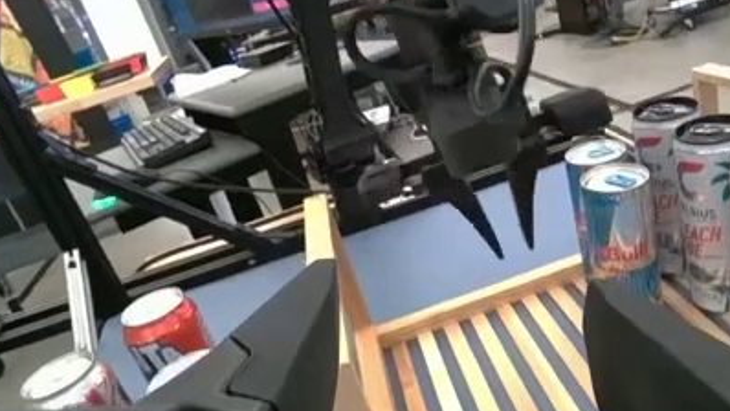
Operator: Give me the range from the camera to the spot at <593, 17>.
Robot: I'd say 4.576 metres.
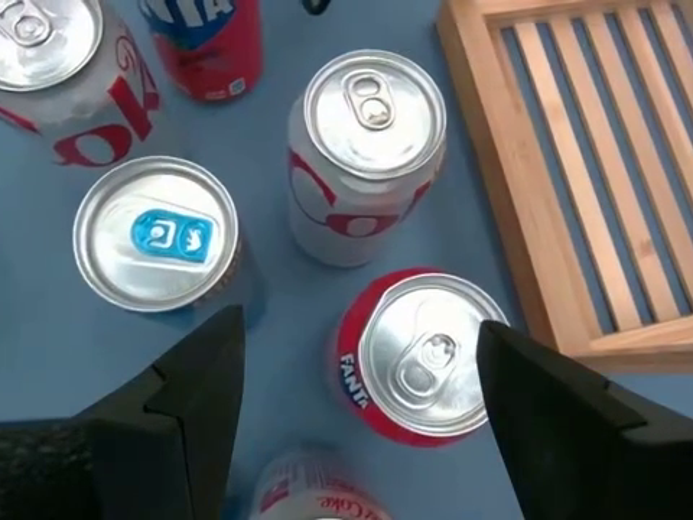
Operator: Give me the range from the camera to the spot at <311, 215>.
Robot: I'd say 0.214 metres.
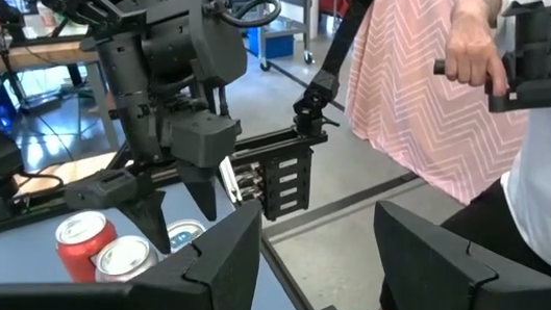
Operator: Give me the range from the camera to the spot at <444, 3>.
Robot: I'd say 1.687 metres.
